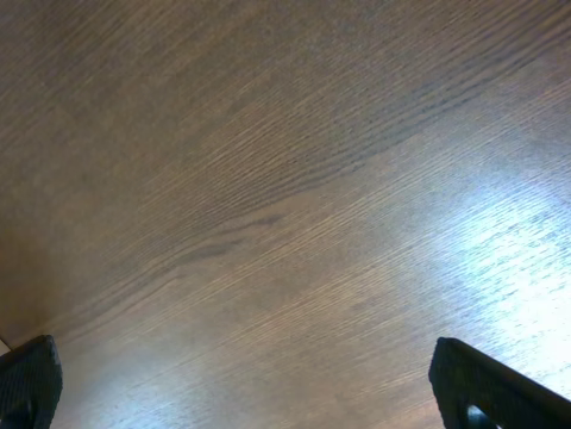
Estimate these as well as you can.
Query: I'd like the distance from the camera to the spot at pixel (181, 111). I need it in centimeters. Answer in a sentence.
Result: The estimated depth of the spot at pixel (181, 111) from the camera is 28.5 cm.
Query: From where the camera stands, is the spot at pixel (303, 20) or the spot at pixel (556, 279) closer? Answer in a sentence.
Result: The spot at pixel (303, 20) and the spot at pixel (556, 279) differ in depth, and the closer of them is the spot at pixel (303, 20).
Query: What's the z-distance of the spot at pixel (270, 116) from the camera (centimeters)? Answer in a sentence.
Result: The camera is separated from the spot at pixel (270, 116) by 28.6 cm.
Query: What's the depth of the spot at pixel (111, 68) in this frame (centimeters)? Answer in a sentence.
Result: Looking through the camera, the spot at pixel (111, 68) is about 27.7 cm away.
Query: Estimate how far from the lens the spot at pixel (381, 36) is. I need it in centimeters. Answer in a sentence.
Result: The z-distance from the camera to the spot at pixel (381, 36) is 26.8 cm.
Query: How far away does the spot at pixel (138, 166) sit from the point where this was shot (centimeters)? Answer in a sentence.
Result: The spot at pixel (138, 166) has a depth from the camera of 29.9 cm.
